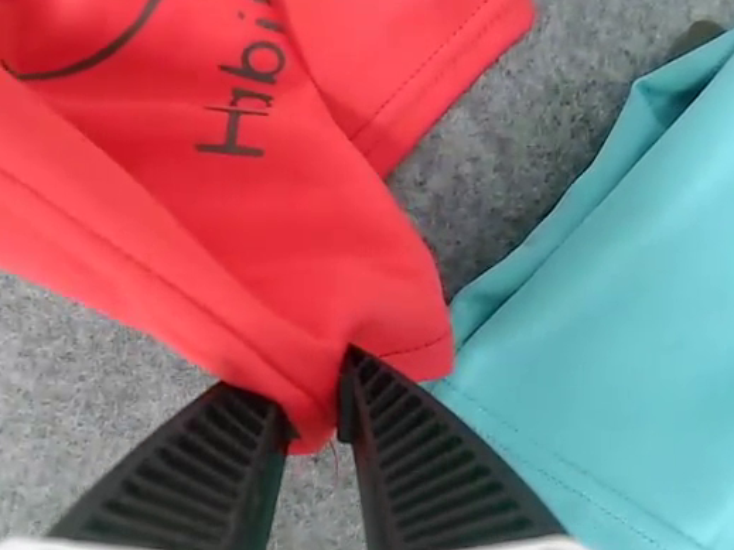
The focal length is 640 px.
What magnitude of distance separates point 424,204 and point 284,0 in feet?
0.250

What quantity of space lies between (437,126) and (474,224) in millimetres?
35

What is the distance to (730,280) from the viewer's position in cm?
18.9

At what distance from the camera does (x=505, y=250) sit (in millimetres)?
219

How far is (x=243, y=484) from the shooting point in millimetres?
94

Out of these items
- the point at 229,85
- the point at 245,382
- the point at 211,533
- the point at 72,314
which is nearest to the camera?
the point at 211,533

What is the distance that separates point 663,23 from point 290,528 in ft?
0.706

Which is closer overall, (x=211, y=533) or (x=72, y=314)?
(x=211, y=533)

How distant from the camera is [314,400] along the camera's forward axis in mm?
129

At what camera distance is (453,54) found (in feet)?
0.658

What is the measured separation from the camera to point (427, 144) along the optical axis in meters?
0.209

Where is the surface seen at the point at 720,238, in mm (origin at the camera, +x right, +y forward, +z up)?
(103, 185, 11)

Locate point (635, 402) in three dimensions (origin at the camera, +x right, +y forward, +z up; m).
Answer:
(0.081, 0.193, -0.038)

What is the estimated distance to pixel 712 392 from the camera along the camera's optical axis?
0.196 m

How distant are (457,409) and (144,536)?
4.72 inches

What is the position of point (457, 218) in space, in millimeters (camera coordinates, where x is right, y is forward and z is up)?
(31, 214, 19)

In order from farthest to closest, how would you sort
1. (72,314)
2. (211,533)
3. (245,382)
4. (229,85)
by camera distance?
(72,314) > (229,85) > (245,382) > (211,533)

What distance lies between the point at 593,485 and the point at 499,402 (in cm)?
3.8

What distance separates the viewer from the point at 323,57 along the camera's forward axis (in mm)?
190

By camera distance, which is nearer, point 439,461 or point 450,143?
point 439,461

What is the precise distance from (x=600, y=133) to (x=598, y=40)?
31mm

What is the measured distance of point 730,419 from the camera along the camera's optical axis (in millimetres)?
197

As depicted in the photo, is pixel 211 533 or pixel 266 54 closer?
pixel 211 533
